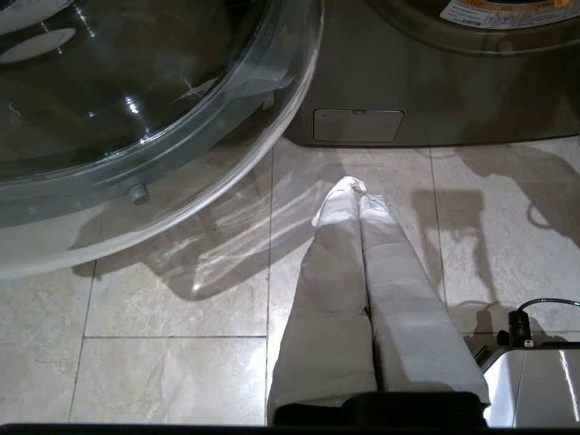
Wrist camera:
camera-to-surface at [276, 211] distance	0.800 m
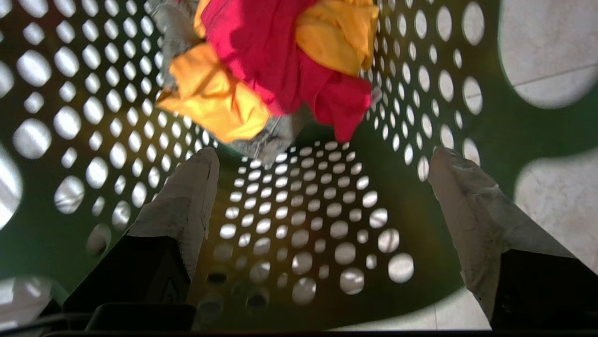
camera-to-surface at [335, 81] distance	0.292 m
